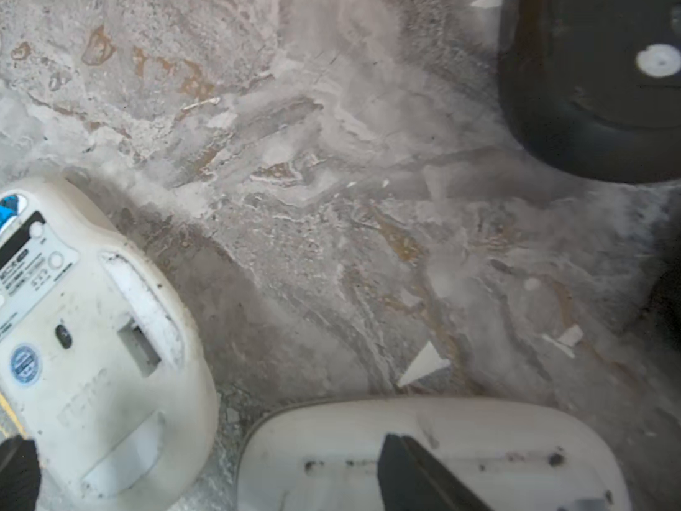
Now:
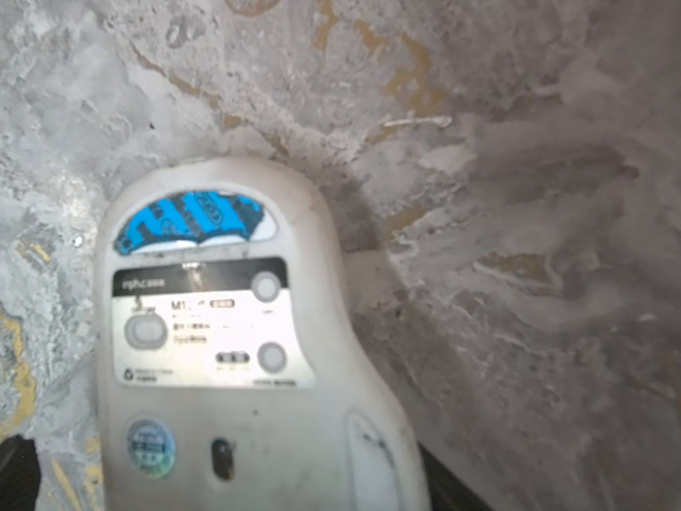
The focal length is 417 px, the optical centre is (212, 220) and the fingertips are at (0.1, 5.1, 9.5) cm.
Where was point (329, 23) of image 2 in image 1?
[142, 61]
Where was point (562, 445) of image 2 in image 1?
[328, 275]
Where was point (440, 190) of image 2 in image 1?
[222, 138]
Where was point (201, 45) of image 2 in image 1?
[70, 86]
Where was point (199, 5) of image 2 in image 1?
[66, 64]
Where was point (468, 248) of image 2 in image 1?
[245, 168]
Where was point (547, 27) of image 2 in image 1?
[257, 42]
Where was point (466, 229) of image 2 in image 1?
[241, 157]
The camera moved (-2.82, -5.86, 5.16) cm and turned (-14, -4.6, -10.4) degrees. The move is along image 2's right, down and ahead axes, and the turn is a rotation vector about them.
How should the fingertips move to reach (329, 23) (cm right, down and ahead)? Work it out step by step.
Same point in image 1: (142, 61)
Lens distortion: small
Corrected for the turn = (142, 61) rotated by (14, 4.6, 10.4) degrees = (212, -77)
Parallax in x = 212 − 329 = -117 px
Pixels from centre = 212 − 212 = 0 px
Depth = (focal length × move right − pixels from centre × move ahead) ÷ parallax = (417 × (-2.82) − 0 × 5.16) ÷ (-117) = (-1175.94 − 0) ÷ (-117) = -1175.94 ÷ (-117) = 10.1 cm
Right of the camera ≈ 2.9 cm
Down from the camera ≈ -4.4 cm
From the fingertips = (right, down, depth) − fingertips = (2.9, -4.4, 10.1) − (0.1, 5.1, 9.5) = (2.8, -9.5, 0.6) cm
Between the fingers? no
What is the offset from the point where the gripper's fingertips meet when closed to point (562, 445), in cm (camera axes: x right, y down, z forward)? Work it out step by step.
Same point in image 1: (328, 275)
Lens distortion: small
Corrected for the turn = (328, 275) rotated by (14, 4.6, 10.4) degrees = (361, 197)
Parallax in y = 197 − 445 = -248 px
Pixels from centre = 197 − 220 = -23 px
Depth = (focal length × move down − pixels from centre × move ahead) ÷ parallax = (417 × (-5.86) − (-23) × 5.16) ÷ (-248) = (-2443.62 − (-118.68)) ÷ (-248) = -2324.94 ÷ (-248) = 9.4 cm
Right of the camera ≈ 7.9 cm
Down from the camera ≈ 4.7 cm
From the fingertips = (right, down, depth) − fingertips = (7.9, 4.7, 9.4) − (0.1, 5.1, 9.5) = (7.8, -0.4, -0.1) cm
Between the fingers? no
